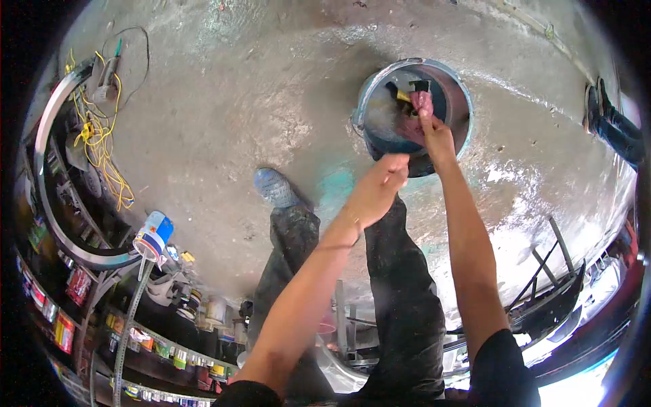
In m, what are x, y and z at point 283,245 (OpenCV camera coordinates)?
(-0.157, 0.101, 0.598)

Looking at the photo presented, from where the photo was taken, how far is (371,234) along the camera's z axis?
63.9cm

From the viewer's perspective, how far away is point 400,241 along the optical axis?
57.6 centimetres

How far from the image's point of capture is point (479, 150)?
0.662 meters

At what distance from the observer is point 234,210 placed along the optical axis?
0.822 meters

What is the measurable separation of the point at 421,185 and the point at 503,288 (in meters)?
2.301

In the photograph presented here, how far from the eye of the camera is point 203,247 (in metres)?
1.047

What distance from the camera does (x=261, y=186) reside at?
69.7 cm

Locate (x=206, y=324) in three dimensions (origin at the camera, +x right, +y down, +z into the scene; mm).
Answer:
(-1158, 1006, 1381)

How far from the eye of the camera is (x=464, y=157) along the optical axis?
2.254 ft

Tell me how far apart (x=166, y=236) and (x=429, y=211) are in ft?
4.312

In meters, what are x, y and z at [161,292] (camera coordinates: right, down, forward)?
(-1.200, 0.557, 0.966)

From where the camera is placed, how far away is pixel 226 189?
0.743 m

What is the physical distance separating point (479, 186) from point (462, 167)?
0.183 m

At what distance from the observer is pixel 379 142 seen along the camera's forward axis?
19.74 inches
